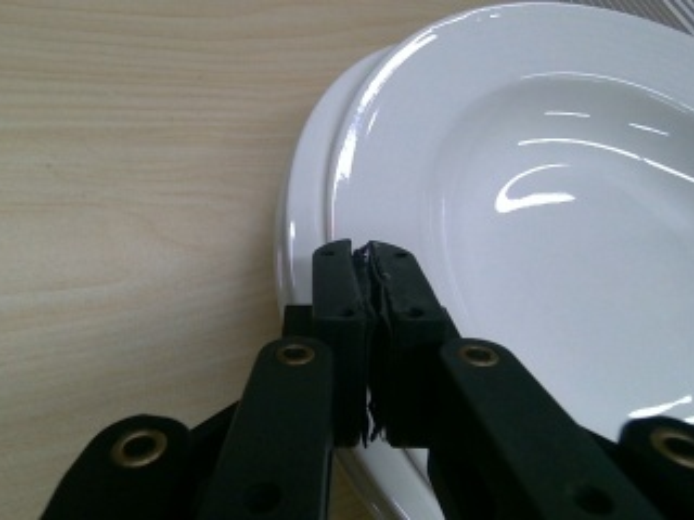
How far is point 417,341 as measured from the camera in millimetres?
79

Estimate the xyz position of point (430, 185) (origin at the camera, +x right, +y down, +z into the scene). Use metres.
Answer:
(0.027, -0.024, 0.155)

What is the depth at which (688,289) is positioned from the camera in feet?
0.636

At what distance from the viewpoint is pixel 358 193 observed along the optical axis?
0.127m

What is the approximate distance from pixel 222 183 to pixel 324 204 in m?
0.069

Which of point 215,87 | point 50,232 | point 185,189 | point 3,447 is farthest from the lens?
point 215,87

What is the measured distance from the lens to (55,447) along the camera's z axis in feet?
0.384

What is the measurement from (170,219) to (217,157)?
3.4 cm

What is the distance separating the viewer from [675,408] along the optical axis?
6.93 inches

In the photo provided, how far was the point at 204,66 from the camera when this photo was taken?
0.644 feet

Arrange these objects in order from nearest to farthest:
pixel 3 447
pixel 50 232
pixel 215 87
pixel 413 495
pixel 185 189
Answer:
1. pixel 413 495
2. pixel 3 447
3. pixel 50 232
4. pixel 185 189
5. pixel 215 87

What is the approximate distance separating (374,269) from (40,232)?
0.110 metres

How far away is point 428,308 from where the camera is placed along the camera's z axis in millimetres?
81

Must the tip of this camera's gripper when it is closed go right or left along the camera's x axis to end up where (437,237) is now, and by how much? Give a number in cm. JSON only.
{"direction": "right", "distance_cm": 2.7}

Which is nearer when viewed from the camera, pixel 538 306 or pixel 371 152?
pixel 371 152

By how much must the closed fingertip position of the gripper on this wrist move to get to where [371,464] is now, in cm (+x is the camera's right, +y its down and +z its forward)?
(0.1, 3.0, -2.7)

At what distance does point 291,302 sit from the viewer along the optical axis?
0.101m

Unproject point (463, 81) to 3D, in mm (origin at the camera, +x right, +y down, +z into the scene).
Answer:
(41, -64, 170)

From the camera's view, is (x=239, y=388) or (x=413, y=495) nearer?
(x=413, y=495)

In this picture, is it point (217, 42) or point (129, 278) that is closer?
point (129, 278)

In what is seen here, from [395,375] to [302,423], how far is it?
0.024 m

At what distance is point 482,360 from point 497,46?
0.479 feet

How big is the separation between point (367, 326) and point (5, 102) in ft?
0.509

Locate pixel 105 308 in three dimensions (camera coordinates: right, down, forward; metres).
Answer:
(-0.073, 0.015, 0.137)

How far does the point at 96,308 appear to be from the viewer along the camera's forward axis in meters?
0.136

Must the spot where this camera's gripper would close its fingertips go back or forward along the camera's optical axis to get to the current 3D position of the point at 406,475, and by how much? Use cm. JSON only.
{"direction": "back", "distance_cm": 2.6}

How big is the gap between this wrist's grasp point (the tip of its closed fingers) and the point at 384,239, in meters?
0.019
